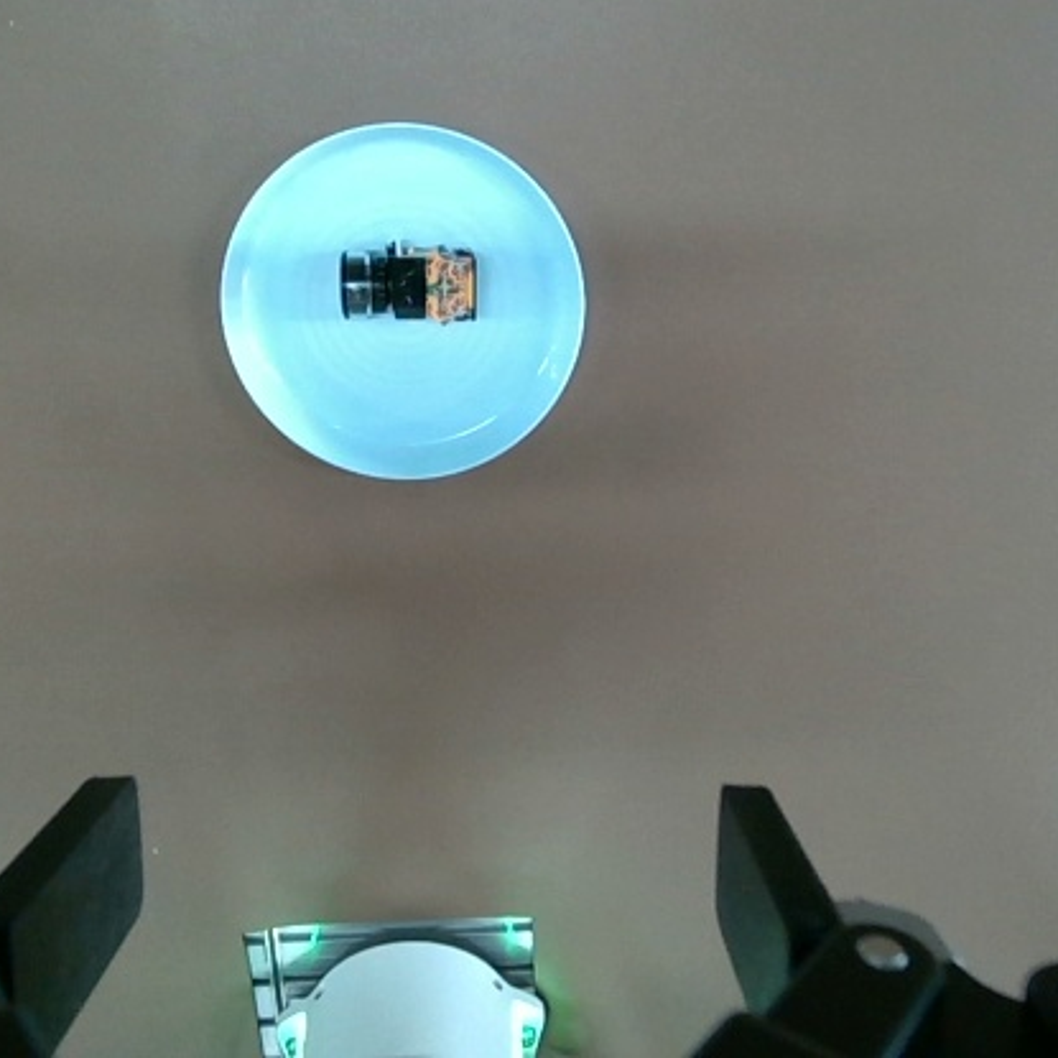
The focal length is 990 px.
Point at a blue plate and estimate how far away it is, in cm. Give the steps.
Position in the image: (386, 396)
Endpoints: (223, 300), (582, 300)
Size in pixels = 582 - 223 = 359 px
Actual size ≈ 18.3 cm
Distance = focal length * actual size / size in pixels = 990 * 18.3 / 359 = 50.5 cm
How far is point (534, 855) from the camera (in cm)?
66.1
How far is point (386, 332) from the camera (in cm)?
52.2
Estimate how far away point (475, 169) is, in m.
0.489
